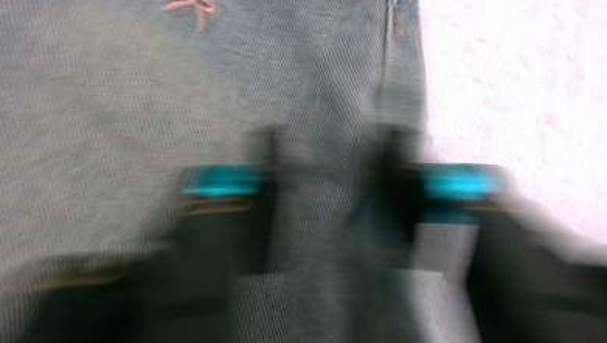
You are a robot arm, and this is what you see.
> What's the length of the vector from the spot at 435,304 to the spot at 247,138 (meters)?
Roughly 0.08 m in a straight line.
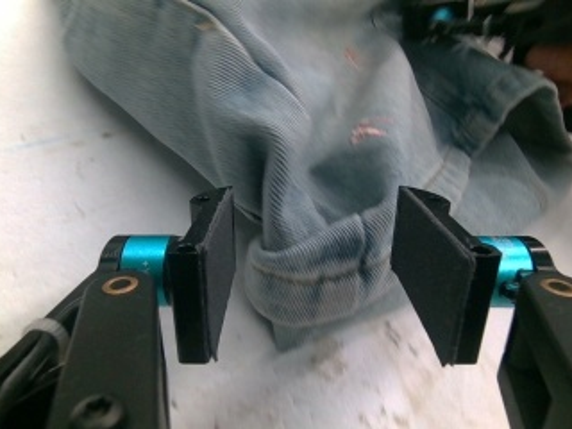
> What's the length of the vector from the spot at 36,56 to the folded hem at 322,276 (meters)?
Roughly 0.16 m in a straight line.
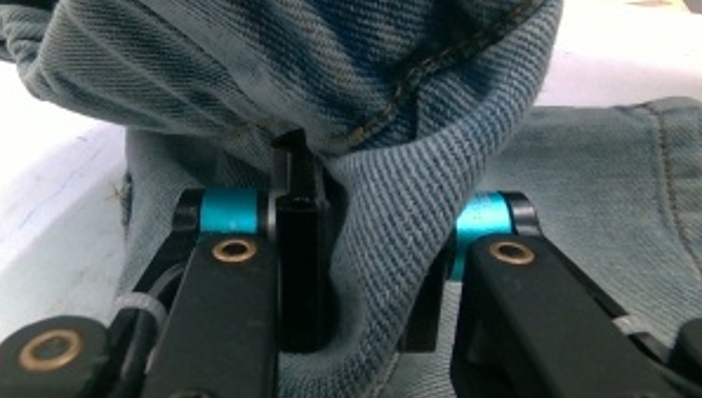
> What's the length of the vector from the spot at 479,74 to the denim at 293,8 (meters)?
Roughly 0.03 m in a straight line.
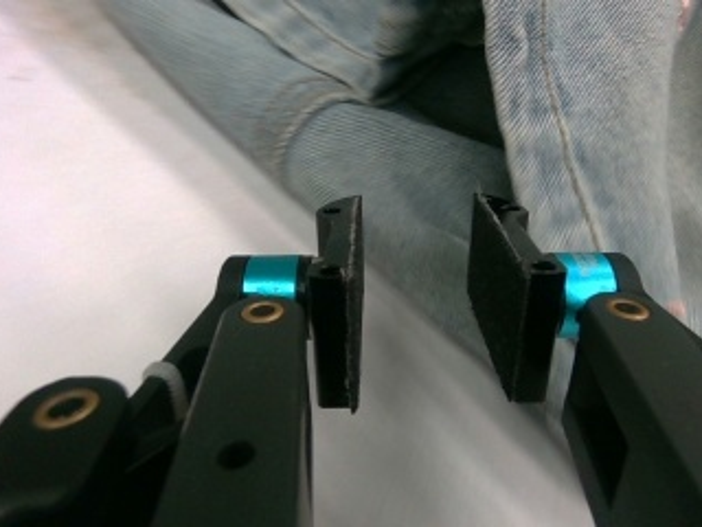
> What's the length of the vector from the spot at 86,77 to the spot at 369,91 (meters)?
Roughly 0.09 m in a straight line.
